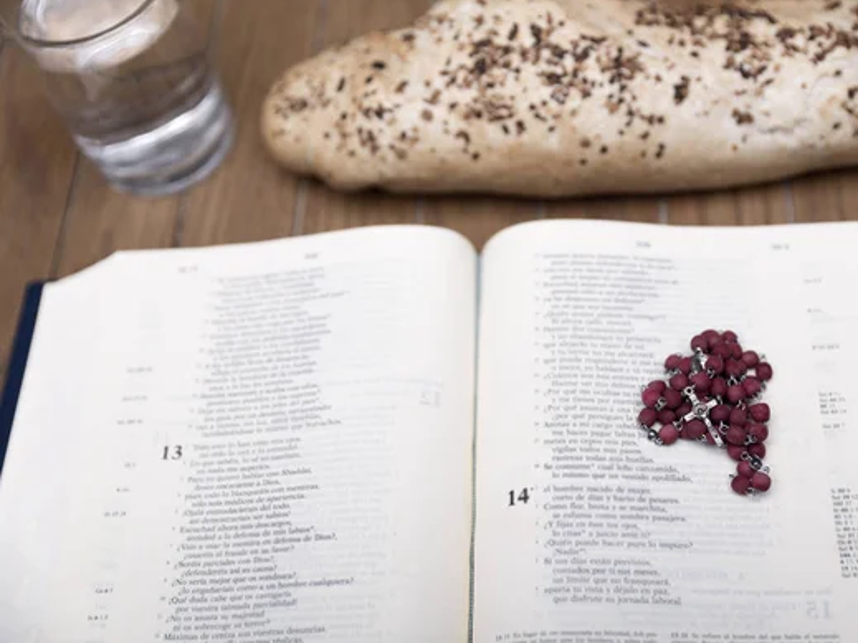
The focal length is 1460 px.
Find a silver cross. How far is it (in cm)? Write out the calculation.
Position in the image: (701, 414)
Edges: (686, 389), (721, 447)
Apparent size = √((721 - 686)² + (447 - 389)²) = 68 px
Actual size ≈ 2.2 cm
Distance = focal length · actual size / apparent size = 1460 · 2.2 / 68 = 47.2 cm
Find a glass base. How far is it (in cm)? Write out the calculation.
Position in the image: (167, 151)
Edges: (103, 174), (233, 126)
Apparent size = √((233 - 103)² + (174 - 126)²) = 139 px
Actual size ≈ 5.3 cm
Distance = focal length · actual size / apparent size = 1460 · 5.3 / 139 = 55.7 cm
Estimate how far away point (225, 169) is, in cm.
56.7
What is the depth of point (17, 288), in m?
0.544
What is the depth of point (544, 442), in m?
0.481
